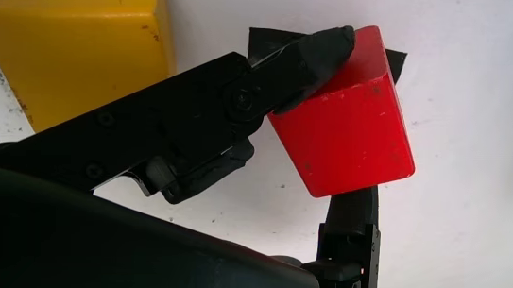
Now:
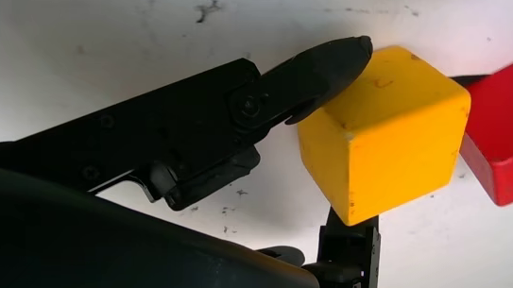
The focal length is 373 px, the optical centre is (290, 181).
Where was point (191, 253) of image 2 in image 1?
on the gripper
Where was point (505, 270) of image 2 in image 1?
out of view
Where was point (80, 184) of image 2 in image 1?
on the gripper
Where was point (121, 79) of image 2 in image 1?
out of view
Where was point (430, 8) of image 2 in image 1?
out of view
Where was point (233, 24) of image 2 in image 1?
out of view
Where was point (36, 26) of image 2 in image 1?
out of view
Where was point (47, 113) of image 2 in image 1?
out of view
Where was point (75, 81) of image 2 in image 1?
out of view
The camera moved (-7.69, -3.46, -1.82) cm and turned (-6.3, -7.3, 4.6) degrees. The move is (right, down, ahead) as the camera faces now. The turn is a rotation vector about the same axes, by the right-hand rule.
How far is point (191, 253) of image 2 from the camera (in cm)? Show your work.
Same point in image 1: it moves with the camera, so can't triangulate
Depth ≈ 6.4 cm
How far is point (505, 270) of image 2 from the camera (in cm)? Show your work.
Same point in image 1: out of view, so can't triangulate
Depth ≈ 45.8 cm
